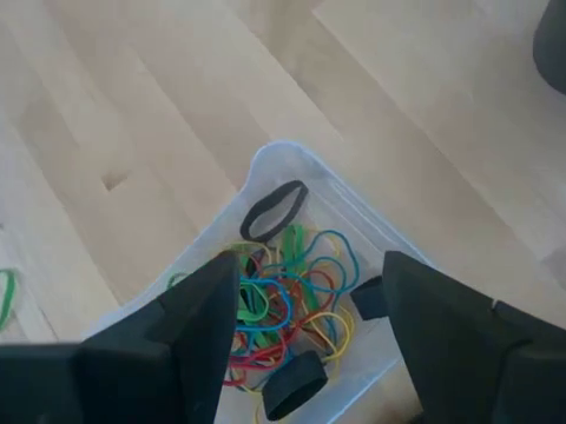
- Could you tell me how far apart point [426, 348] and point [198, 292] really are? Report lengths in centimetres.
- 5.0 centimetres.
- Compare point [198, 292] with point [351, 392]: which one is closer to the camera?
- Point [198, 292].
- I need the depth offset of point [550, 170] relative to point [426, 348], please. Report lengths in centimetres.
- 18.8 centimetres.
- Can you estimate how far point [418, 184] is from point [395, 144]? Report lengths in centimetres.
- 3.5 centimetres.
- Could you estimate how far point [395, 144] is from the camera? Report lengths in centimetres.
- 29.1 centimetres.
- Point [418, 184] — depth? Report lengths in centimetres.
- 28.5 centimetres.
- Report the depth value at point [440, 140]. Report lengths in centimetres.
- 28.6 centimetres.
